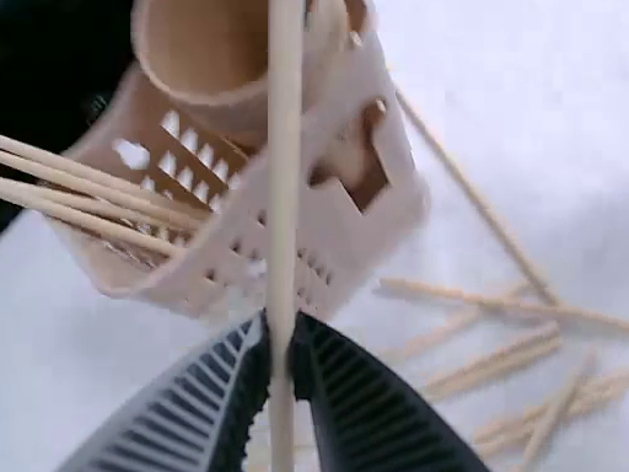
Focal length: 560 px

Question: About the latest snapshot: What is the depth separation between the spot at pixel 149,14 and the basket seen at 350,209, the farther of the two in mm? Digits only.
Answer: 60

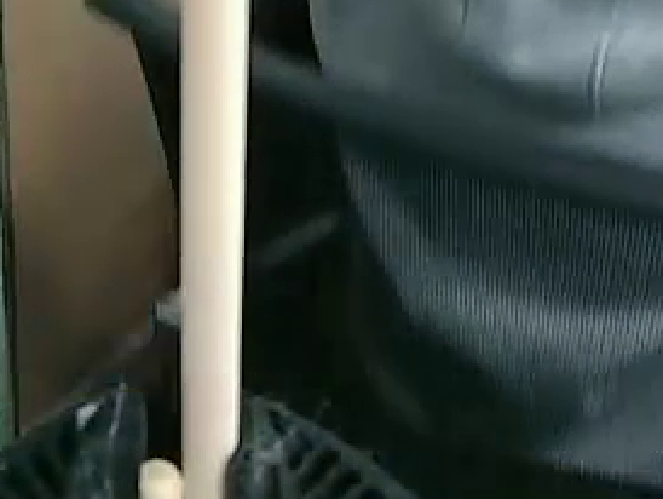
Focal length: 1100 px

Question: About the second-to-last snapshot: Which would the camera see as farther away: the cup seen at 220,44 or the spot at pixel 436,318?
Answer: spot at pixel 436,318

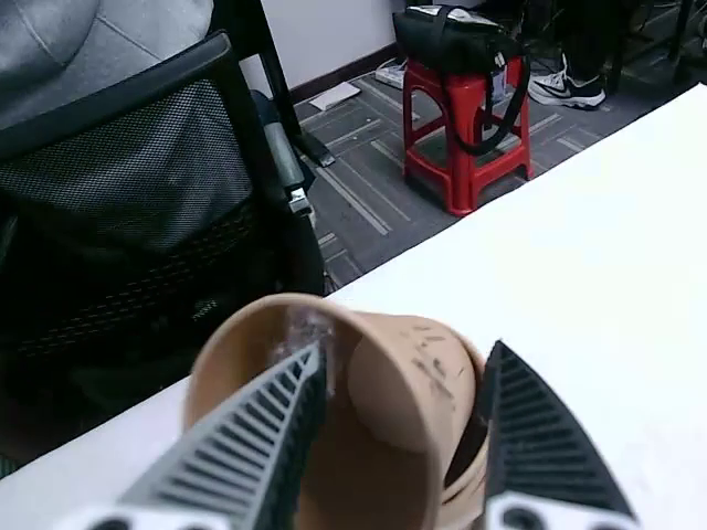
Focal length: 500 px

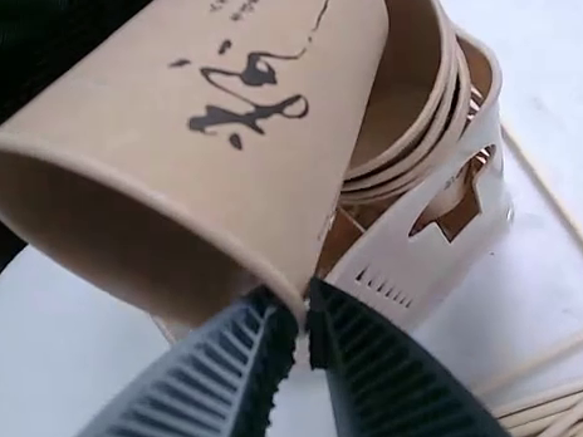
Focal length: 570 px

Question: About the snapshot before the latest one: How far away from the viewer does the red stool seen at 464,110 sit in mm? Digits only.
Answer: 1287

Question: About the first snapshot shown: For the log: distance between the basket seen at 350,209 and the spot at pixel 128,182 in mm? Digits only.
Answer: 100

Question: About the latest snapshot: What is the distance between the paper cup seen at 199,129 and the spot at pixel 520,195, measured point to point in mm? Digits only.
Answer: 240

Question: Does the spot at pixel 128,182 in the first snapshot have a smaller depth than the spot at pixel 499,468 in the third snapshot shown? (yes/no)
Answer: no

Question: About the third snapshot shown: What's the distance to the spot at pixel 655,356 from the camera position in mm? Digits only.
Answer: 340

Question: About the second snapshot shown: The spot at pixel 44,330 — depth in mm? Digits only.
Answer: 1037

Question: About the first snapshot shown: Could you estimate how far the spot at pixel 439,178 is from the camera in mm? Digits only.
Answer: 324

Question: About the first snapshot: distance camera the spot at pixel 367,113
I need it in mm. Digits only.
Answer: 226

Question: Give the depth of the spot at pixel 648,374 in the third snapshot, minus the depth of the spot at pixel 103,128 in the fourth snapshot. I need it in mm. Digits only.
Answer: 230

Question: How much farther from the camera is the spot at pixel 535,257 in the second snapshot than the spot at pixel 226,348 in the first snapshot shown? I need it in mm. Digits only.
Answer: 529

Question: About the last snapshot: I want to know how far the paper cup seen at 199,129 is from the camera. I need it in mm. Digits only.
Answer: 107

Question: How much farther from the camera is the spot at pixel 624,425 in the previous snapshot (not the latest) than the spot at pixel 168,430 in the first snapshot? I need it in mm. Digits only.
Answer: 221

